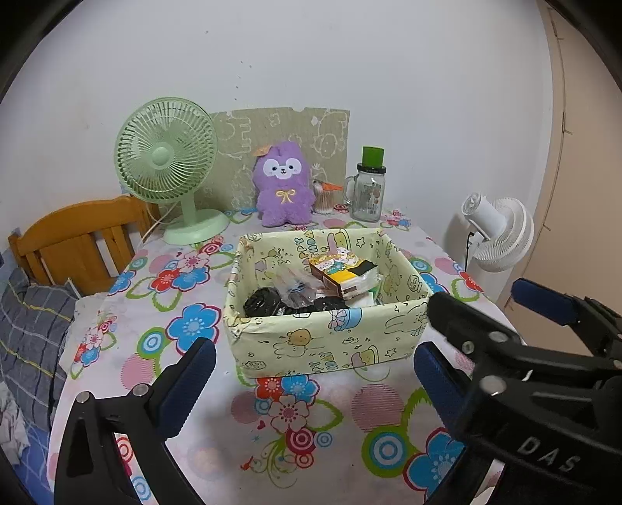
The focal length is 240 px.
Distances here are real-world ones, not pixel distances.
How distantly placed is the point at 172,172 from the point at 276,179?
0.774ft

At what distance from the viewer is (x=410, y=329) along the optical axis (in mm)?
220

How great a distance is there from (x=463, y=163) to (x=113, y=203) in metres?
1.152

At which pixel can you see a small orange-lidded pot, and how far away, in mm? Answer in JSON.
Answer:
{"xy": [325, 194], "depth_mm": 579}

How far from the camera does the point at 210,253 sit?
17.72 inches

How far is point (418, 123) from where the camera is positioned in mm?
575

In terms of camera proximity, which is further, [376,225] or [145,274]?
[376,225]

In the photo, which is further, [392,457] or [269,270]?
[269,270]

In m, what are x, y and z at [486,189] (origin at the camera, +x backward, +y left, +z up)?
(-0.739, -0.698, 0.330)

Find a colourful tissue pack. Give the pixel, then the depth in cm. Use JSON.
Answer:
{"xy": [342, 272], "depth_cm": 24.3}

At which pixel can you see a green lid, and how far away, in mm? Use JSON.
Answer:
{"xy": [373, 157], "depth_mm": 496}

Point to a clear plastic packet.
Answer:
(296, 289)

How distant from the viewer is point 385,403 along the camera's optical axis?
8.46 inches

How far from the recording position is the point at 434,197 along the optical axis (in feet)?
2.397

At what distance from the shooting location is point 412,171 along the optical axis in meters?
0.665

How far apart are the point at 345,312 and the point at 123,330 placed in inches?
12.96

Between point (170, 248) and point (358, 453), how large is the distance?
51.5 centimetres

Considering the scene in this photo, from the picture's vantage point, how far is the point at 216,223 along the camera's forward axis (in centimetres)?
52.4

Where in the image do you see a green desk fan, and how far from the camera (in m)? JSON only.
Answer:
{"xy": [167, 155], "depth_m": 0.328}

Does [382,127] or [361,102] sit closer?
[361,102]

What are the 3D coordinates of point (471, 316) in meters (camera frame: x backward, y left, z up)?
(-0.080, -0.063, -0.018)

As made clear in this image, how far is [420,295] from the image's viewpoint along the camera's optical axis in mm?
225

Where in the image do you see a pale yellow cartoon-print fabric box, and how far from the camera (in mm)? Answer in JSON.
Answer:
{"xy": [331, 342], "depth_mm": 204}
